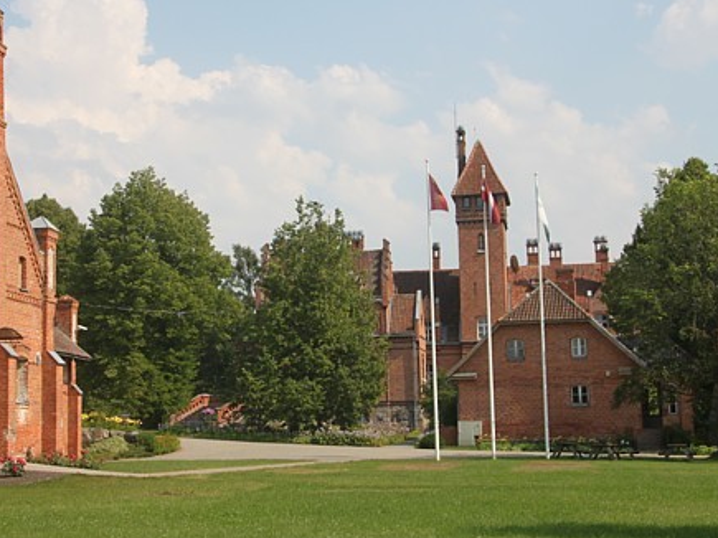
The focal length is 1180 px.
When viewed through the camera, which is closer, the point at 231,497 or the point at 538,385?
the point at 231,497

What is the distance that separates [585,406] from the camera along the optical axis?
199 ft

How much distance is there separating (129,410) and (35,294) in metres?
27.8

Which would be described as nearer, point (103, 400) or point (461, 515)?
point (461, 515)

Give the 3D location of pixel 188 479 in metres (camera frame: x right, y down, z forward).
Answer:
(-4.12, 5.10, 28.61)

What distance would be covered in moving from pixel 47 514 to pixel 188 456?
26.8 meters

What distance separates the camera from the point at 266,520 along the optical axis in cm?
1750

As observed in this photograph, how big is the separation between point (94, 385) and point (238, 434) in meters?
8.21

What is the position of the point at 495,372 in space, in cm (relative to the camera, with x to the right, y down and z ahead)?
(716, 539, 6171)

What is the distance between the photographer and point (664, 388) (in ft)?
160

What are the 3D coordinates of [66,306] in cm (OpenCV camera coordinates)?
(-1050, 134, 4229)

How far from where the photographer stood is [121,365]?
63.1 metres

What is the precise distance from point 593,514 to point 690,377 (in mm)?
30043

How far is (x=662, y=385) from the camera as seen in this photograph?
4814 cm

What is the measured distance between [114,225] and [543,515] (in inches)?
1958

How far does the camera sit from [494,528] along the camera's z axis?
631 inches

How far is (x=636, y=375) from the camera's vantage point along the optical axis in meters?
47.9

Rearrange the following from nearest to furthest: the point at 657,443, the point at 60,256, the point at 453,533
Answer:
the point at 453,533, the point at 657,443, the point at 60,256

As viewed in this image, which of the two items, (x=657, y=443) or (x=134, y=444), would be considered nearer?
(x=134, y=444)

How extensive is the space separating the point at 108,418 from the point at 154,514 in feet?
132

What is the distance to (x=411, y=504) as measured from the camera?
2043 centimetres

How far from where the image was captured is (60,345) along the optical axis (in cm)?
3912

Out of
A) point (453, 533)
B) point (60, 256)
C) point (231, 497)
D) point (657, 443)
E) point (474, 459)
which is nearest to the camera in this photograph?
point (453, 533)
